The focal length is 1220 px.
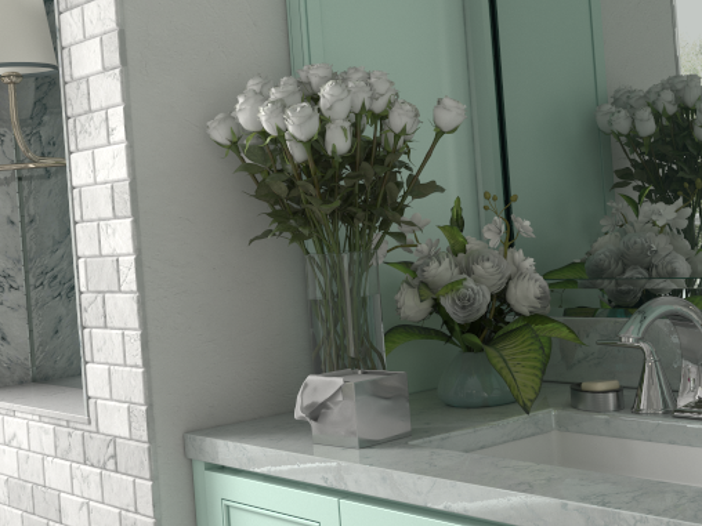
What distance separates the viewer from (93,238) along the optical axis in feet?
7.62

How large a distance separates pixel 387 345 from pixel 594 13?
2.48 feet

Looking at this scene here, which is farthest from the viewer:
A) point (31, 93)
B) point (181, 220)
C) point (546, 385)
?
point (31, 93)

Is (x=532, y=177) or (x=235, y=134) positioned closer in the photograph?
(x=235, y=134)

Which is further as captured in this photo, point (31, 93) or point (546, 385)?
point (31, 93)

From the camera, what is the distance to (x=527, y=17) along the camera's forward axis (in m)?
2.47

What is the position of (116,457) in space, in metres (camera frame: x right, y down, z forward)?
(-0.43, 0.36, 2.32)

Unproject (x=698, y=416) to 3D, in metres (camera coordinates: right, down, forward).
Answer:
(0.56, 0.25, 1.94)

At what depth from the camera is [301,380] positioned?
7.90ft

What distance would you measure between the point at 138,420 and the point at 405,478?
0.67 m

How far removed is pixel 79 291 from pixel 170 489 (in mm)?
428

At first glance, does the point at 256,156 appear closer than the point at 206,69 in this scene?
Yes

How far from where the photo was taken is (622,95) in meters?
2.29

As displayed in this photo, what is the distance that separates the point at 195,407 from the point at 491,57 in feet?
3.10

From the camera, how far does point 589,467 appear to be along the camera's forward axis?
2.13m

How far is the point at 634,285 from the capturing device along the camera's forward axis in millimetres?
2289

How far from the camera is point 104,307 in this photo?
7.58 ft

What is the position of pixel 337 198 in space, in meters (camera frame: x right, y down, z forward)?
(-0.02, -0.11, 2.06)

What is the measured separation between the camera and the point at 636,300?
7.51ft

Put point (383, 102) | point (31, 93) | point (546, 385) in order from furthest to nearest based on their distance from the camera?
1. point (31, 93)
2. point (546, 385)
3. point (383, 102)

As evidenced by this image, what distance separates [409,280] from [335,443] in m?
0.41

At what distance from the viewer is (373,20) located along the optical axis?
2.46 m

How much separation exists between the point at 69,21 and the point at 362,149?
0.64 metres
